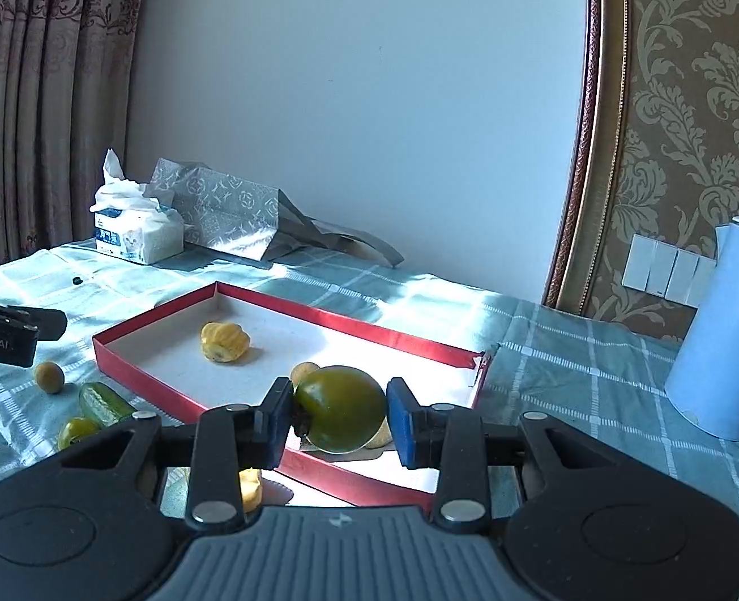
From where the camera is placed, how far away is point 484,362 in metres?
0.38

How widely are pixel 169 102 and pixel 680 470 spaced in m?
1.34

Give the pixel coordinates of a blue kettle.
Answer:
(734, 334)

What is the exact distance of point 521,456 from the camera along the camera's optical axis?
0.09 metres

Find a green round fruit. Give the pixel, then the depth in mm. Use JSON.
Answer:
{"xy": [344, 396], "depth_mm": 129}

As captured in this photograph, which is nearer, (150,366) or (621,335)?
(150,366)

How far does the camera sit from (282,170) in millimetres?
929

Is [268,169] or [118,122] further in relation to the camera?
[118,122]

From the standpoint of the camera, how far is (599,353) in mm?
499

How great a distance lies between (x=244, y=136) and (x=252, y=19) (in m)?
0.30

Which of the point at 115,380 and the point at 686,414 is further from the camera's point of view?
the point at 686,414

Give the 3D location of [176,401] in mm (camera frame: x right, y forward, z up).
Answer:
(-140, 282, -75)

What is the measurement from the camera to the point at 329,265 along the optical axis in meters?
0.67

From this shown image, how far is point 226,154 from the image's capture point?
983 mm

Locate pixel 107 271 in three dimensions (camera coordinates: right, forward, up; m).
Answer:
(-0.375, 0.526, 0.039)

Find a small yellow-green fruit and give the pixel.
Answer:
(77,431)

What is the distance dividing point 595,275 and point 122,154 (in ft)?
4.35

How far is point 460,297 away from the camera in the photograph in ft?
2.02

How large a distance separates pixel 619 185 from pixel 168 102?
113.5cm

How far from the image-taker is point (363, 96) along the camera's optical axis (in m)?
0.80
